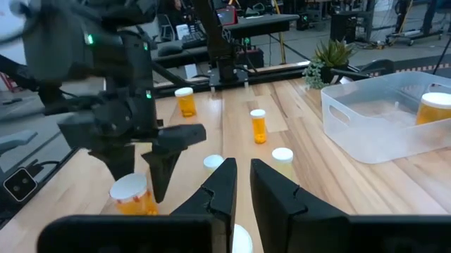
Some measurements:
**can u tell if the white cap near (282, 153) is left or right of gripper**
From what I can see, right.

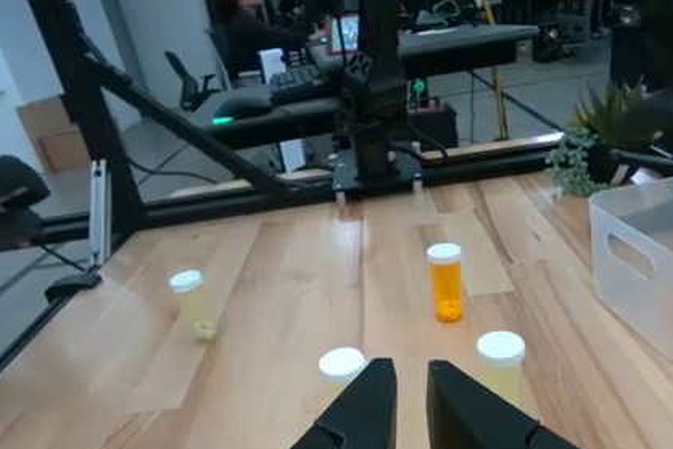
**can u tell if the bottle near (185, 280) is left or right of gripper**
From what I can see, left.

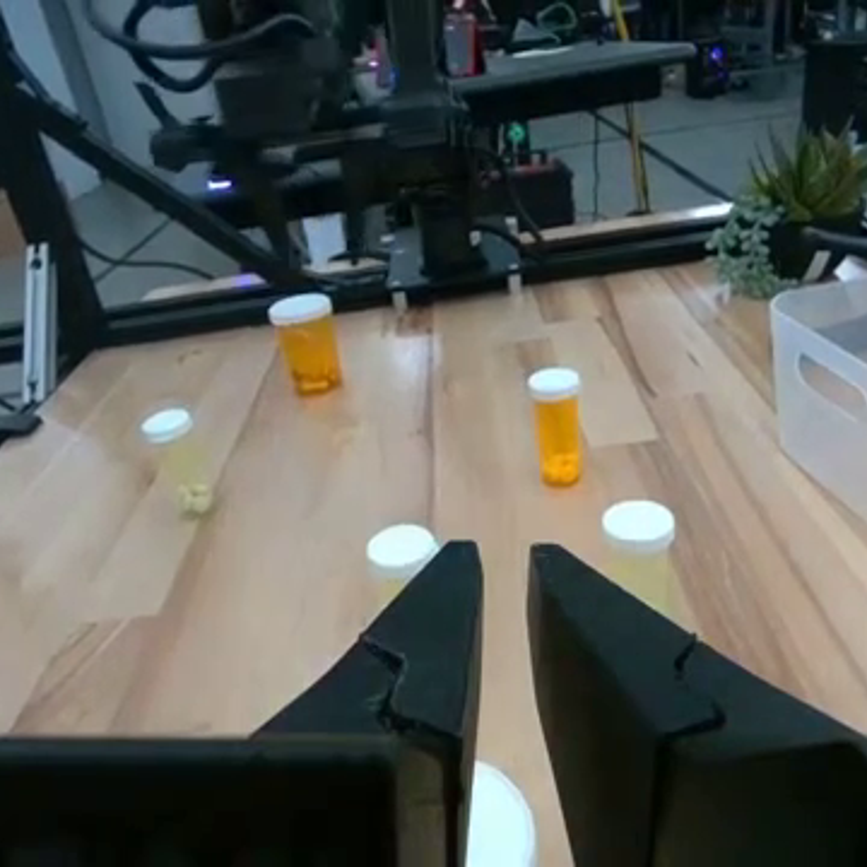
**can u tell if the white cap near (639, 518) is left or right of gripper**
From what I can see, right.

